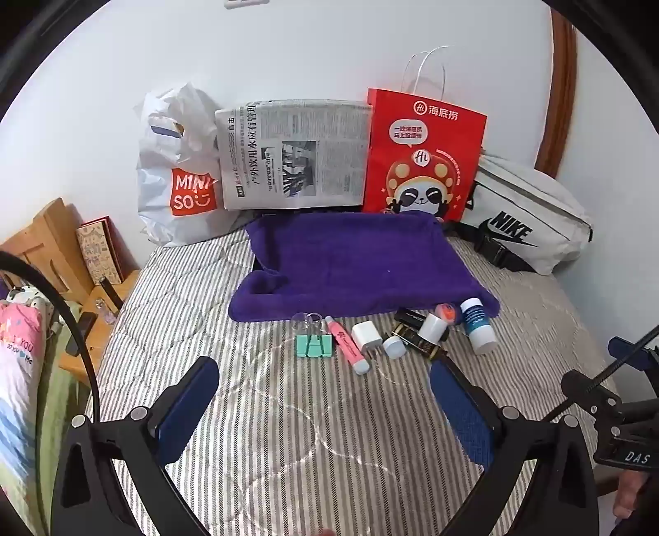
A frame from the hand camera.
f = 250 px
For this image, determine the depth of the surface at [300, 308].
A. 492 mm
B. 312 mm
B
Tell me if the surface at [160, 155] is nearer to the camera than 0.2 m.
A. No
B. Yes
A
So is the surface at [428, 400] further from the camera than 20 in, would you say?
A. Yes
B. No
B
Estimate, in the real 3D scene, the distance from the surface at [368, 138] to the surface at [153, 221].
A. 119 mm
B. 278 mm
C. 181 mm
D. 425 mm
D
